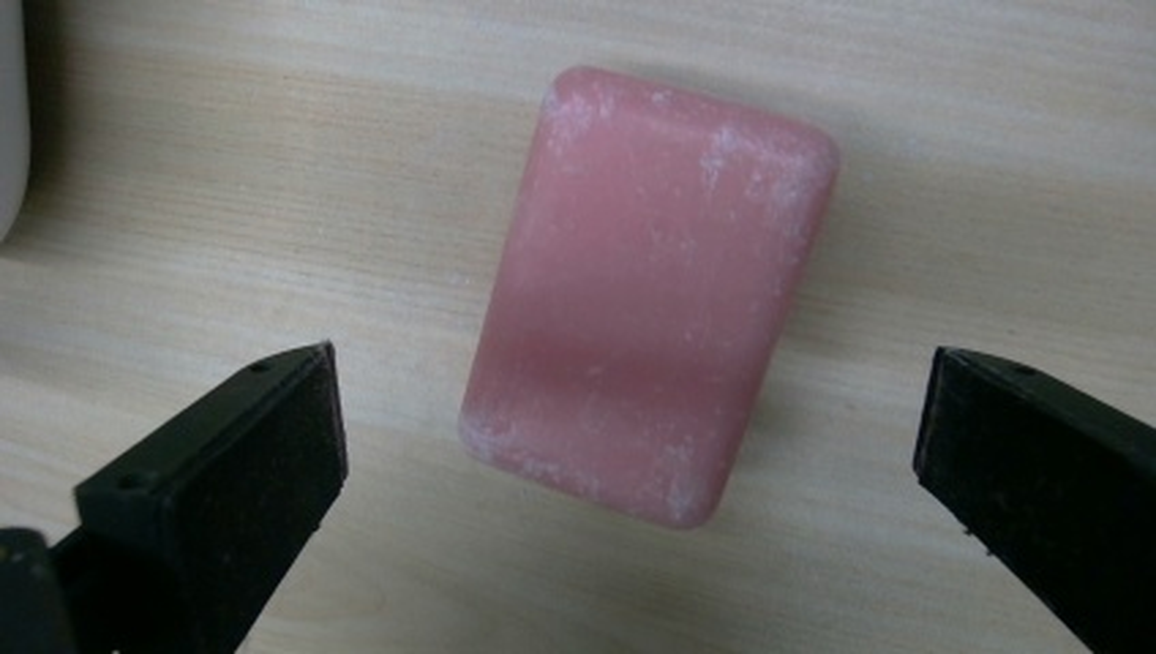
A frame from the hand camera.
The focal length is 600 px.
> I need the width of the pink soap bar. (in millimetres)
50 millimetres
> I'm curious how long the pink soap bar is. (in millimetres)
75 millimetres
